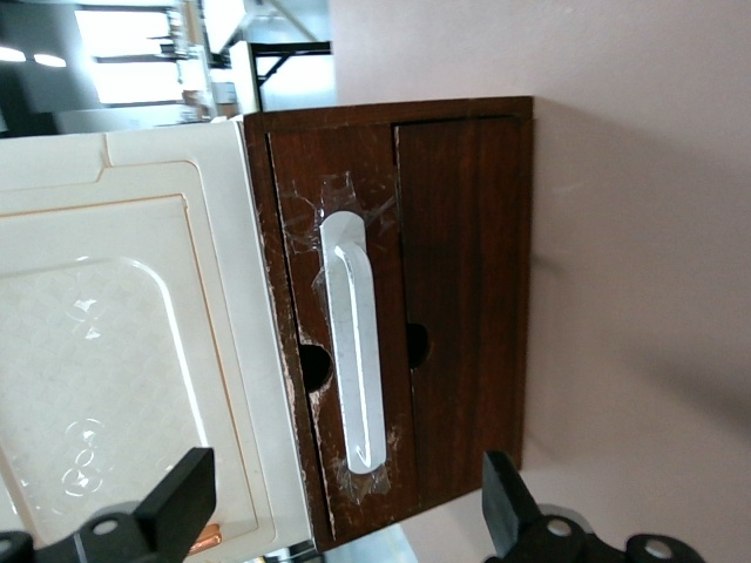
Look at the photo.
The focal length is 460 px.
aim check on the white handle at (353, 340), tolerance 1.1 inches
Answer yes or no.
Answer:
yes
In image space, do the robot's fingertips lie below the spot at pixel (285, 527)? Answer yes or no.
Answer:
no
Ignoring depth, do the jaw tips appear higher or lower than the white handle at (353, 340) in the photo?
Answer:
lower
